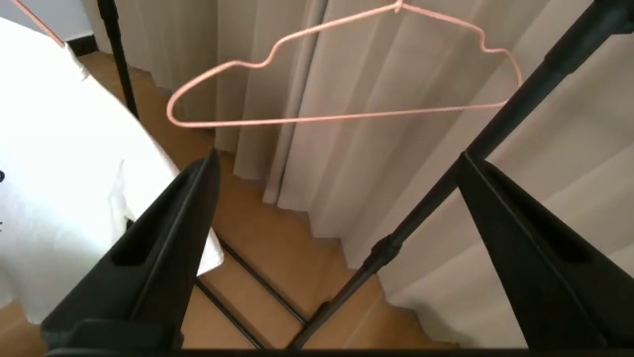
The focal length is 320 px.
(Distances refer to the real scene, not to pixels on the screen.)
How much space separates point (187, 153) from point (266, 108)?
1.832 ft

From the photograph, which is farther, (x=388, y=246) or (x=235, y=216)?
(x=235, y=216)

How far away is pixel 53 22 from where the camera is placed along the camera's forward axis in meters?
1.55

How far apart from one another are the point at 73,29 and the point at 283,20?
1.44 metres

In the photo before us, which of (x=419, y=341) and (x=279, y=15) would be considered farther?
(x=419, y=341)

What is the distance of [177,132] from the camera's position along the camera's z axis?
1476mm

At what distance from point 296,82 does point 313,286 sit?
2.452 feet

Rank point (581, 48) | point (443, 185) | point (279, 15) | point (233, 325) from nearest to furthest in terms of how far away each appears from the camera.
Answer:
point (581, 48) < point (443, 185) < point (279, 15) < point (233, 325)

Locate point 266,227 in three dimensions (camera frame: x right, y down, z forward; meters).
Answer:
(-0.195, 0.201, 1.313)

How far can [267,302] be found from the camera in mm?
1145

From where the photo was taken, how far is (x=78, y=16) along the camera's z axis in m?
1.53

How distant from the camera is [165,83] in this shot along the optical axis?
1402mm

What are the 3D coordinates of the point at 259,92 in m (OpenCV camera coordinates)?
(-0.179, -0.278, 1.029)

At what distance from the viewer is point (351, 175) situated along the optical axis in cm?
103.8

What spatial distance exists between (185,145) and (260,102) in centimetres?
56.9

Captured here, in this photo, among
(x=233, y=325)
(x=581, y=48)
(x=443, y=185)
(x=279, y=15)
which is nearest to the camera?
(x=581, y=48)

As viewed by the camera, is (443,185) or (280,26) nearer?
(443,185)

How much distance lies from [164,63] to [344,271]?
1.12 meters

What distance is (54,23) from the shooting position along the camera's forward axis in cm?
155.9

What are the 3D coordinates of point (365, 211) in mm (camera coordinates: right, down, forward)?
(182, 118, 1149)

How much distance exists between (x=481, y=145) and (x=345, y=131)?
0.62 m

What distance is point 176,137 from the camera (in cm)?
146.4

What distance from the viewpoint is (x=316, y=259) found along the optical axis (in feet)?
4.20
